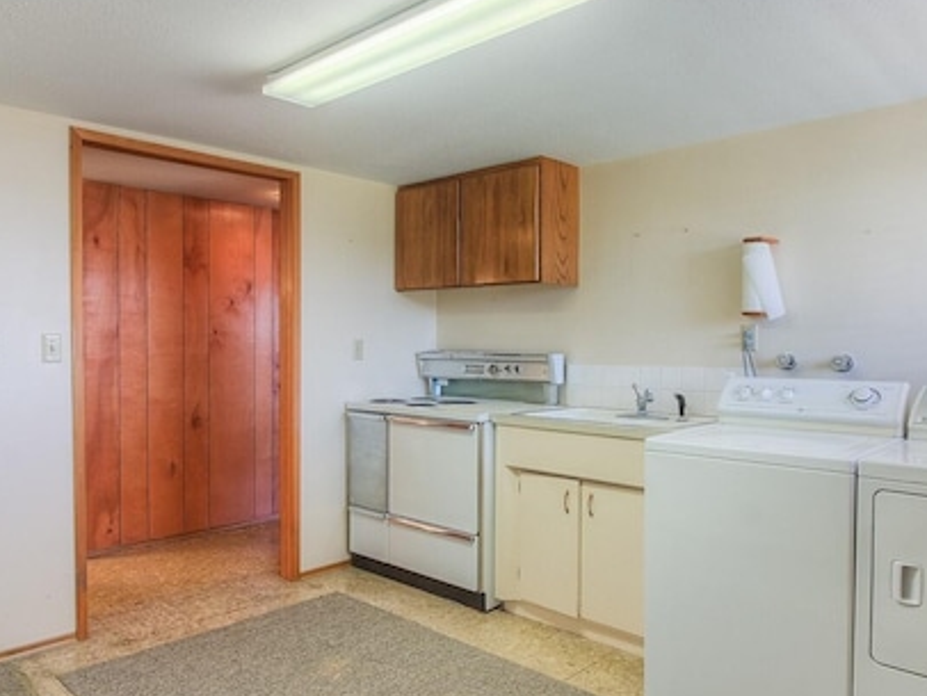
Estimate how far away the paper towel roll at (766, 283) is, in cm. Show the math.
Edge pixels: (763, 236), (763, 318)
True size ≈ 33.0 cm
Apparent size = 318 - 236 = 82 px
Focal length ≈ 710 px
Depth = focal length * true size / apparent size = 710 * 33.0 / 82 = 285.7 cm
